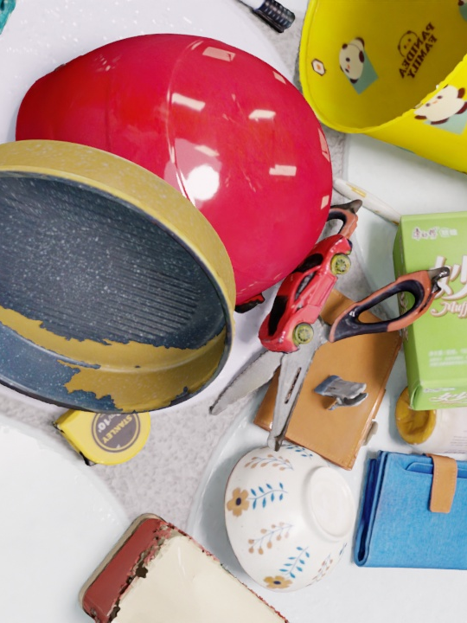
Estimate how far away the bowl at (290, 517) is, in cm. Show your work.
Endpoints: (289, 443), (289, 591)
Physical size ≈ 11.4 cm
Size in pixels = 591 - 443 = 148 px
Focal length ≈ 790 px
Depth = focal length · physical size / size in pixels = 790 · 11.4 / 148 = 60.9 cm
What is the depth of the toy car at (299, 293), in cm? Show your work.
Endpoints: (339, 233), (273, 352)
Physical size ≈ 10.4 cm
Size in pixels = √((339 - 273)² + (352 - 233)²) = 136 px
Depth = focal length · physical size / size in pixels = 790 · 10.4 / 136 = 60.4 cm
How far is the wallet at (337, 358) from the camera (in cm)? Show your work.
Endpoints: (353, 301), (285, 438)
Physical size ≈ 12.9 cm
Size in pixels = √((353 - 285)² + (438 - 301)²) = 153 px
Depth = focal length · physical size / size in pixels = 790 · 12.9 / 153 = 66.6 cm
